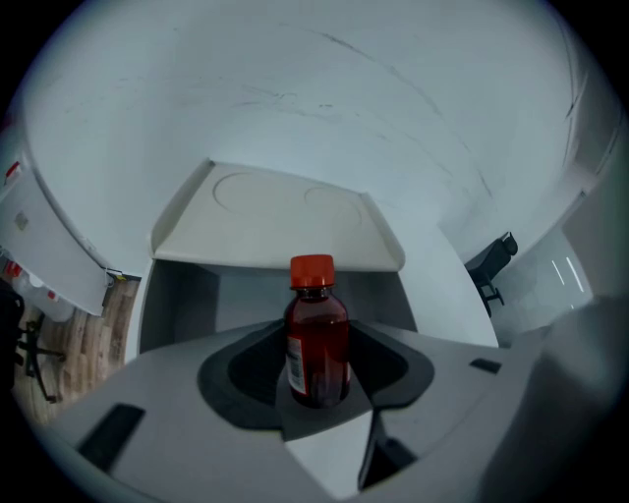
Between the spot at (319, 351) and the spot at (320, 131), the greater distance from the camera belongs to the spot at (320, 131).
Between the spot at (209, 261) and the spot at (299, 159), the greater distance from the camera belongs to the spot at (299, 159).
Between the spot at (343, 195) and the red cap at (311, 271), the greater distance from the camera belongs to the spot at (343, 195).
In camera coordinates, the spot at (299, 381) has a depth of 8.2 cm.
Measured from the camera, the spot at (336, 376) is 8.1 cm away.
Going straight from the spot at (336, 376) to the spot at (319, 351) covers 2.5 cm.
Taking depth into account, the spot at (209, 261) and the red cap at (311, 271) are 6.5 cm apart.
